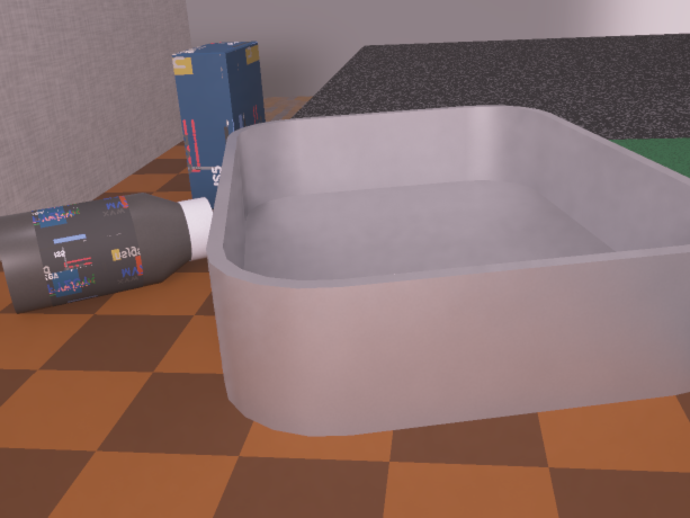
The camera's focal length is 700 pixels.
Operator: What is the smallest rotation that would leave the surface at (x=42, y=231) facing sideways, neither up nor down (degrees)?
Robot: About 51 deg
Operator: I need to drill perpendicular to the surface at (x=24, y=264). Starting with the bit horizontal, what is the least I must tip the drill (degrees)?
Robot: About 18 deg
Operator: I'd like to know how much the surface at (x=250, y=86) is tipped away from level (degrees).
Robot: About 90 deg
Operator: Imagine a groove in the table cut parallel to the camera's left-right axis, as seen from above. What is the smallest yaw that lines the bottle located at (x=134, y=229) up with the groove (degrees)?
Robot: About 25 deg
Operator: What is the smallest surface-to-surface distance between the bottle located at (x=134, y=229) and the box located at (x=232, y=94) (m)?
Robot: About 0.08 meters
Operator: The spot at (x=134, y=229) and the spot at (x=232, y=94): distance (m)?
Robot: About 0.14 meters
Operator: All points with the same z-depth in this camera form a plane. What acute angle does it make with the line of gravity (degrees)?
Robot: About 22 deg
